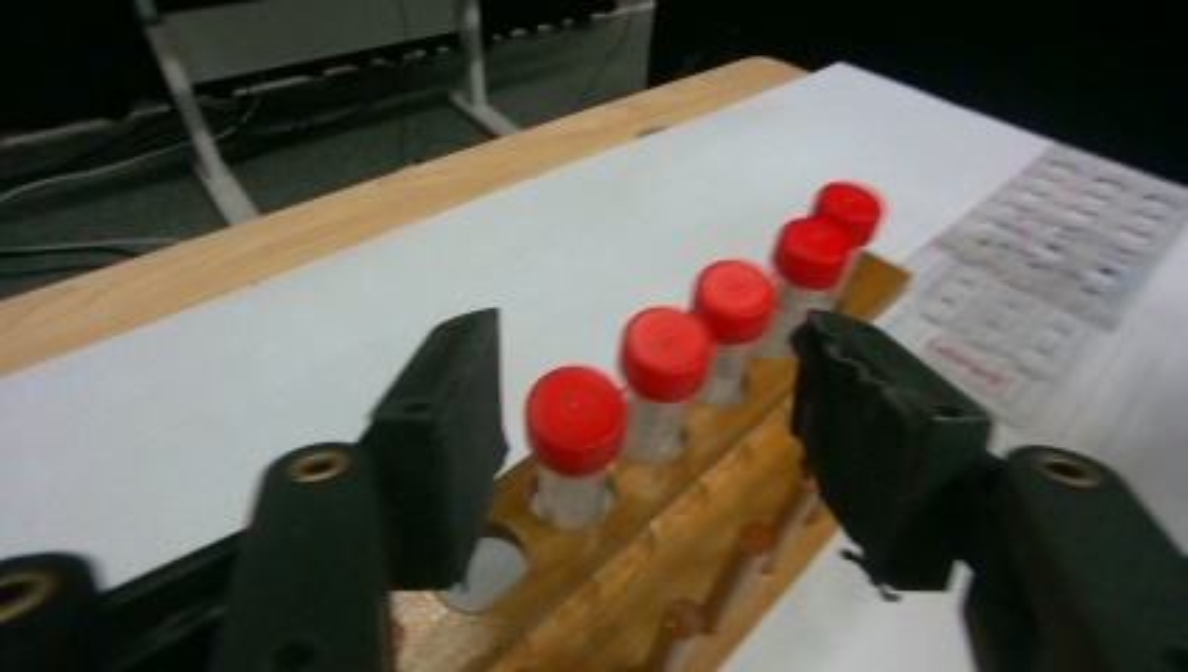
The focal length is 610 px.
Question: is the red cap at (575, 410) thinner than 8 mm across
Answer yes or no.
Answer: no

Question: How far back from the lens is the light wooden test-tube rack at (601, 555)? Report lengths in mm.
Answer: 151

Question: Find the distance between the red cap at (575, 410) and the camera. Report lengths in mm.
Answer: 132

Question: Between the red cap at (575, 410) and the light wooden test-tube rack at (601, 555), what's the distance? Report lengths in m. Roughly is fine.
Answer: 0.04

